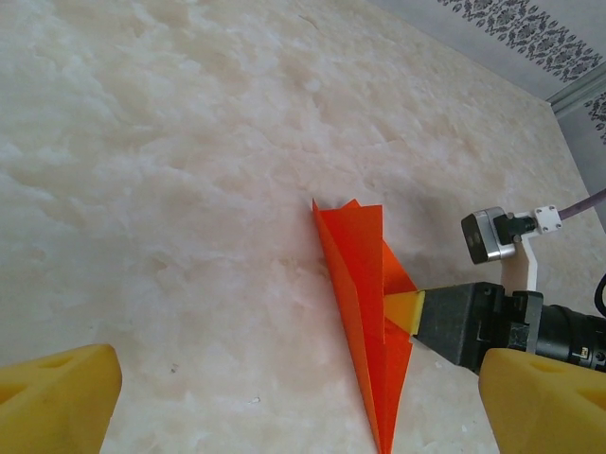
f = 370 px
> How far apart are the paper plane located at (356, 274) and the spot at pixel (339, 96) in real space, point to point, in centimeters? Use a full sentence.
The paper plane located at (356, 274) and the spot at pixel (339, 96) sit about 22.6 centimeters from each other.
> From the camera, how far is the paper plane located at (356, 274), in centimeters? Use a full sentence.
The estimated depth of the paper plane located at (356, 274) from the camera is 28.7 centimeters.
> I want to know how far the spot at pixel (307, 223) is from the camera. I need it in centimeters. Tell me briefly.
The spot at pixel (307, 223) sits 32.2 centimeters from the camera.
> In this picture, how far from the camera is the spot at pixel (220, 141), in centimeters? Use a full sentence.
The spot at pixel (220, 141) has a depth from the camera of 31.1 centimeters.
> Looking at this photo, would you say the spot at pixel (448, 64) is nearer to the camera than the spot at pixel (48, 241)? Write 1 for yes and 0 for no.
0
